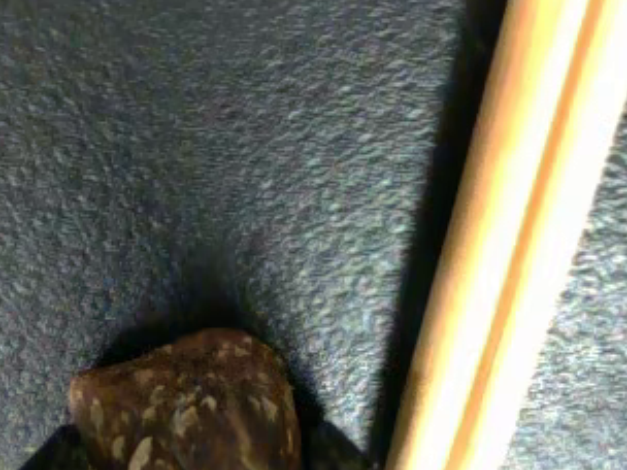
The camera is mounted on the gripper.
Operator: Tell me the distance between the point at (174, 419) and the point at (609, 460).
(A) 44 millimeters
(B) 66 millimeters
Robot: B
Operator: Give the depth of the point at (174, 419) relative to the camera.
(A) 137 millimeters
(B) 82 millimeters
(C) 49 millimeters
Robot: B
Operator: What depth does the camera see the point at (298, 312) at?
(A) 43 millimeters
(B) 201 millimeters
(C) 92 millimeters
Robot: C
